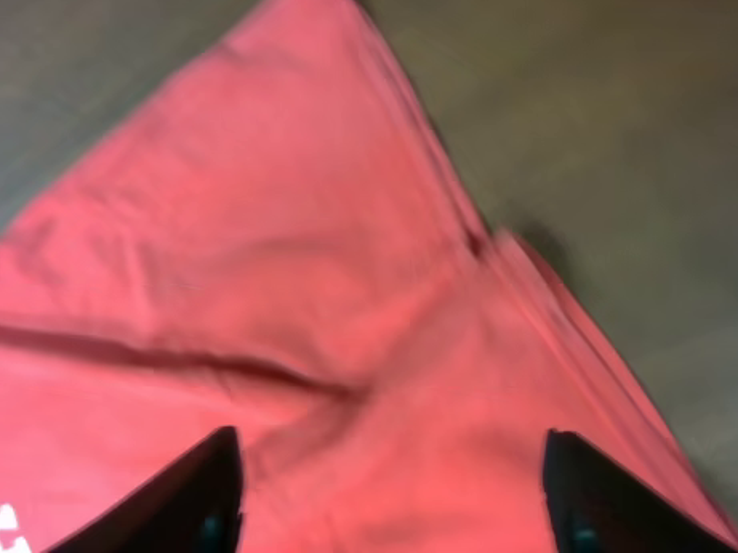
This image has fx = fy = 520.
**The red cloth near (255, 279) sideways from the fingers: how far? [centimetres]**
7.6 left

**how far forward along the gripper's pointing direction is the red cloth relative to the finger tips
[centimetres] Digits only.**
16.1

